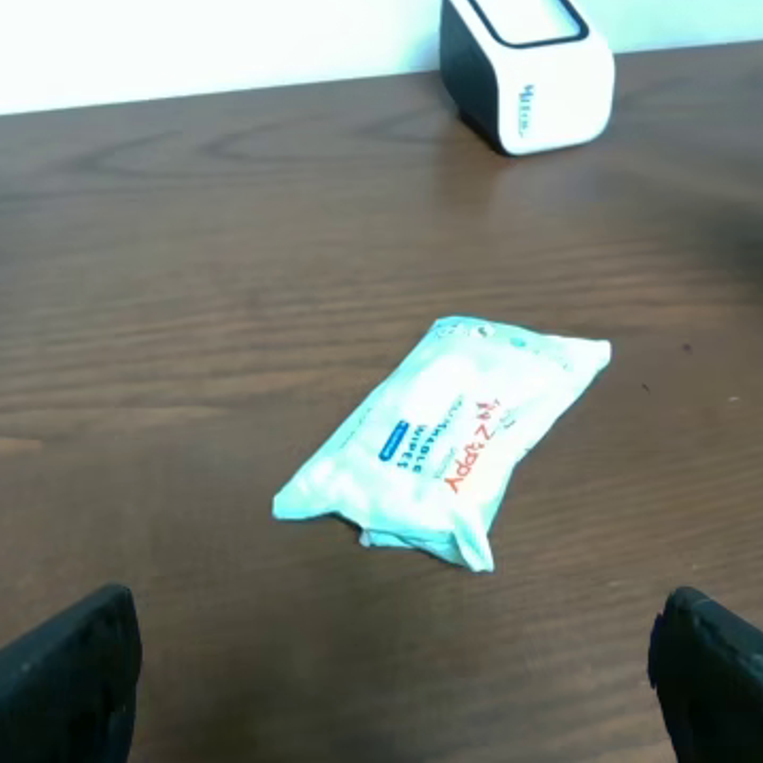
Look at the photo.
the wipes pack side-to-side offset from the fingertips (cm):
right: 0.7
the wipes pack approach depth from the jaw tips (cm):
13.5
